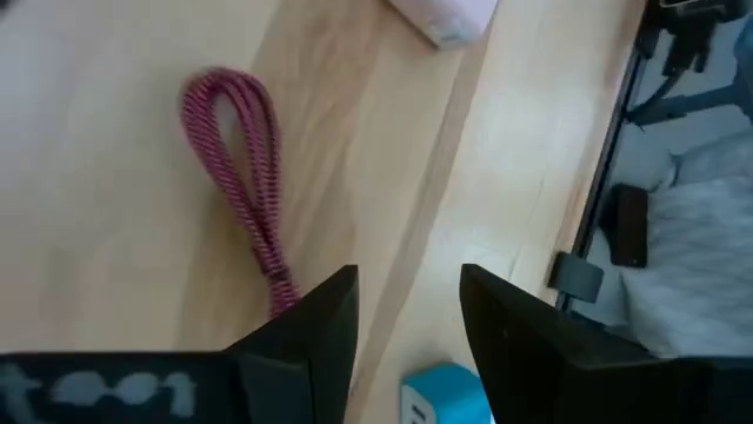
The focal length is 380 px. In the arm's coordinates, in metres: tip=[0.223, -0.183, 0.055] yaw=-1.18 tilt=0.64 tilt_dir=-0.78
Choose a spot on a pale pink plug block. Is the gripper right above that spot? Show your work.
Pale pink plug block: at (451, 19)
Where the gripper would land: (314, 245)
Error right in the picture ≈ 0.051 m
Error up in the picture ≈ 0.096 m
Picture right, in the arm's axes = (cos(yaw), sin(yaw)) = (cos(-1.18), sin(-1.18)) = (0.381, -0.925)
Picture up, in the arm's axes = (-sin(yaw), cos(yaw)) = (0.925, 0.381)
Move = error right * picture right + error up * picture up = 0.051 * (0.381, -0.925) + 0.096 * (0.925, 0.381) = (0.108, -0.011) m
Goal = tip + move = (0.223, -0.183) + (0.108, -0.011) = (0.331, -0.194) m
Distance to move = sqrt(0.108^2 + (-0.011)^2) = 0.109 m
Lined up (within 0.02 m)? 0.109 >= 0.02, so no
